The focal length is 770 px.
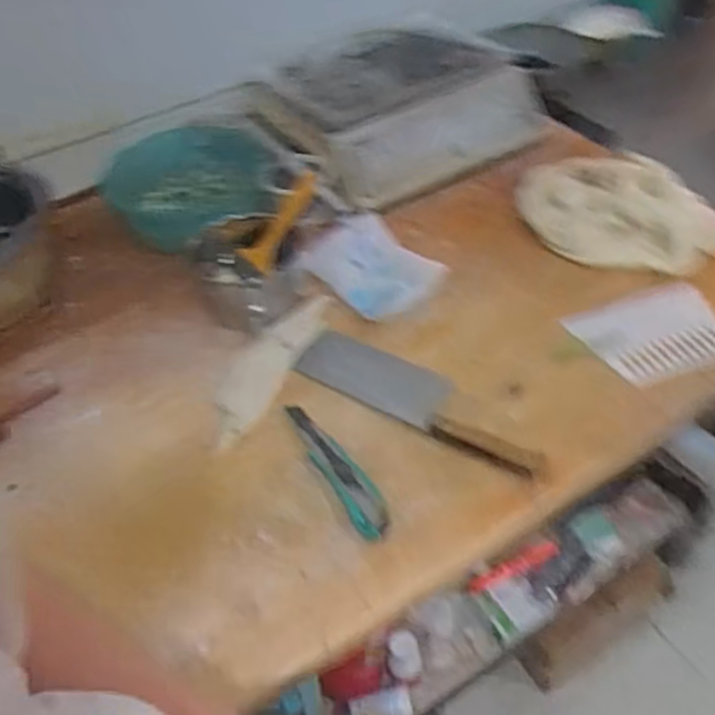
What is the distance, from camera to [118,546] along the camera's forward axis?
2.346ft

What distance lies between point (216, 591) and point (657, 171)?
0.744 meters

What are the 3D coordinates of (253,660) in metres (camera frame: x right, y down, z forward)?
(-0.084, 0.244, 0.618)

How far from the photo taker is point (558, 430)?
0.749 m

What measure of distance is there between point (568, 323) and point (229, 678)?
20.27 inches

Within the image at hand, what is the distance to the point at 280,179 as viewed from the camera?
1.034 m

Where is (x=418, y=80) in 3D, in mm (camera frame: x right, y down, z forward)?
(90, -406, 1124)

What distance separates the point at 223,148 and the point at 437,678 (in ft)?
2.740

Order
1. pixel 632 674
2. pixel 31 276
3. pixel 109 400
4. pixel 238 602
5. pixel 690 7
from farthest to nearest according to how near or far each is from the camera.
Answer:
1. pixel 632 674
2. pixel 690 7
3. pixel 31 276
4. pixel 109 400
5. pixel 238 602

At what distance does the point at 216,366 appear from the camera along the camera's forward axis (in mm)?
867

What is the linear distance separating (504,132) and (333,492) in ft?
2.144

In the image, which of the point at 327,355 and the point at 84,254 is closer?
the point at 327,355

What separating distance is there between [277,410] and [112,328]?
29.1 cm

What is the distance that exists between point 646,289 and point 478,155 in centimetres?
35.2

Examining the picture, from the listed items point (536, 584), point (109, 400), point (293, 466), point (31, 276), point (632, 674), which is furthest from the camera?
point (632, 674)

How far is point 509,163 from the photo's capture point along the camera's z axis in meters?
1.121

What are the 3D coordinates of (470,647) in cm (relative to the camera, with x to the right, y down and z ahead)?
(16.0, 41.0, 108.3)

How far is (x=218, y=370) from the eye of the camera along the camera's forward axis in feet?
2.825

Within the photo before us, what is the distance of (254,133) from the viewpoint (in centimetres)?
112.1

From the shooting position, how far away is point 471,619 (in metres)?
1.098

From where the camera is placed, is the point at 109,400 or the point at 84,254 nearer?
the point at 109,400

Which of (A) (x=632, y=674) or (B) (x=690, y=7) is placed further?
(A) (x=632, y=674)

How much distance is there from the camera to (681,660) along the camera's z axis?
181.8cm
